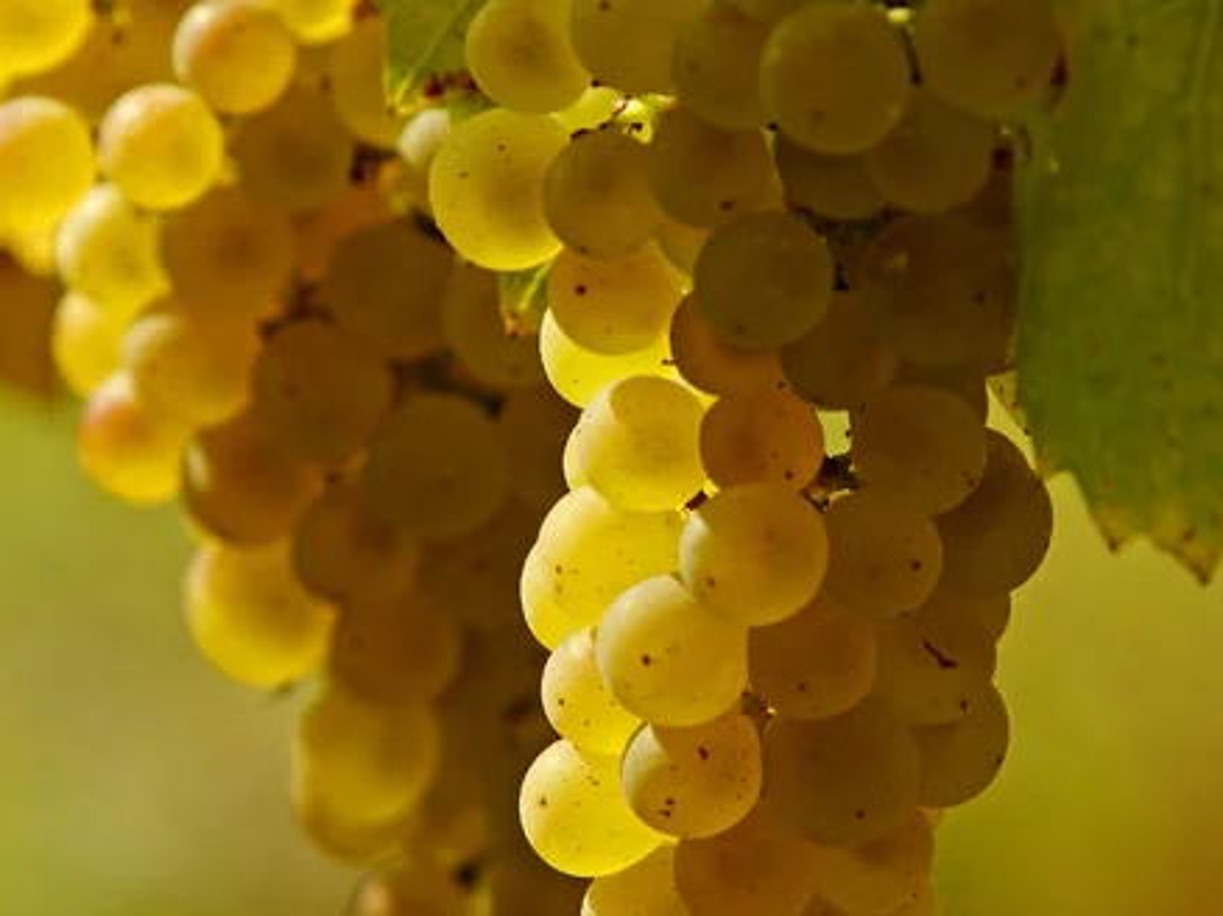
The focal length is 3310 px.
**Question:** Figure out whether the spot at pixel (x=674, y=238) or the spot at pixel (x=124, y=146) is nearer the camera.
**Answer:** the spot at pixel (x=674, y=238)

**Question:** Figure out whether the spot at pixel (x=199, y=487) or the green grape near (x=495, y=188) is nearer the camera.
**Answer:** the green grape near (x=495, y=188)

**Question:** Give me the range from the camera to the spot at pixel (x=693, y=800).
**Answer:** 0.313 meters

